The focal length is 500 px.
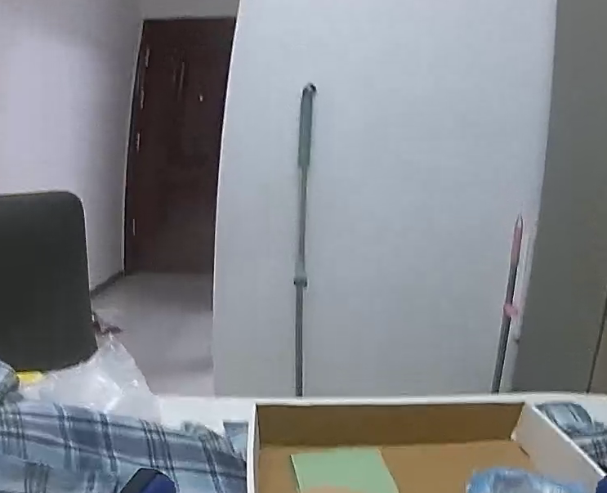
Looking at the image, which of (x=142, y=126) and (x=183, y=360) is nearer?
(x=183, y=360)

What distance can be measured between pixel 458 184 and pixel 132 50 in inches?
131.83

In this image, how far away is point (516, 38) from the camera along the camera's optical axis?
52.98 inches

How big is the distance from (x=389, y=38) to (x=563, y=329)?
37.56 inches

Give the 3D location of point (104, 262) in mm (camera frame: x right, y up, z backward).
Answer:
(-1549, -75, -3700)

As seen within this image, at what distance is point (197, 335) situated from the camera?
9.359ft

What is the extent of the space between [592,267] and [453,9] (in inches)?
33.59

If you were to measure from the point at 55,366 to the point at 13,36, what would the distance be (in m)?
1.903

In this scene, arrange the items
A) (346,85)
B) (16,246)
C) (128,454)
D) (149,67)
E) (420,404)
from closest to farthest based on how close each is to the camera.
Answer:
(128,454), (420,404), (16,246), (346,85), (149,67)

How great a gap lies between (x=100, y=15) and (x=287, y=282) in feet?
8.863

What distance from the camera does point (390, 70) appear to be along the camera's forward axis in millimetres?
1373

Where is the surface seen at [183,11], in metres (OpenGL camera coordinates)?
(-1.053, 1.968, -3.802)

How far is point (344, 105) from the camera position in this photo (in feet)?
4.557

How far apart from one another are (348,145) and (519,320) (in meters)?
0.759

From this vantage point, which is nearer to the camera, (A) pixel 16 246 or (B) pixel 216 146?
(A) pixel 16 246

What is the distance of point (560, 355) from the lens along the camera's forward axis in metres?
1.187

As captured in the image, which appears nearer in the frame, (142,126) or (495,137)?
(495,137)

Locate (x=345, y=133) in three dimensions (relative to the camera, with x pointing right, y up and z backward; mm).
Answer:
(110, 321, -1400)

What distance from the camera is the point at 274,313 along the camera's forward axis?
57.86 inches

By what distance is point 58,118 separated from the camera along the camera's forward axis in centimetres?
270.6

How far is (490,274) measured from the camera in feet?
4.763

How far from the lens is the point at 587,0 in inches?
43.81

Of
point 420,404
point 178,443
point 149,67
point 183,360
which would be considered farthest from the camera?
point 149,67
